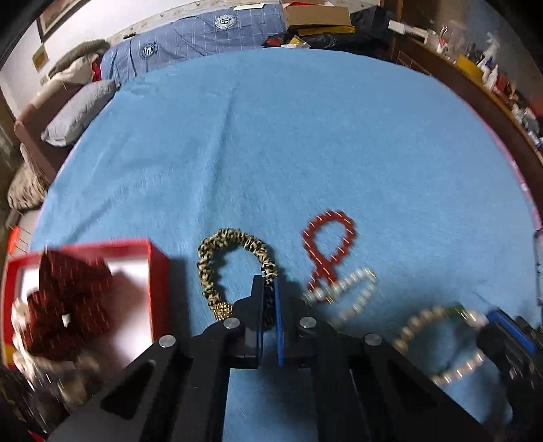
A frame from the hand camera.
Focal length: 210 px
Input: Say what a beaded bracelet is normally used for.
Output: worn on the wrist as jewellery
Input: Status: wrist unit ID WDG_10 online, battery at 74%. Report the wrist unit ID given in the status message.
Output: WDG_10
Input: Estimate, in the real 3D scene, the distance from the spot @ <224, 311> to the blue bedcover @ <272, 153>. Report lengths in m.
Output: roughly 0.132 m
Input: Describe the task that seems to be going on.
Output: Beaded bracelets are being picked up from a blue surface, perhaps to go in a box.
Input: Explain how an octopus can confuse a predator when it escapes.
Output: It can squirt a cloud of dark ink to hide its getaway.
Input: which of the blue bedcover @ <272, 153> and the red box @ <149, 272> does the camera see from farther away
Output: the blue bedcover
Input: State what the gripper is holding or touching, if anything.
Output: a dark beaded bracelet
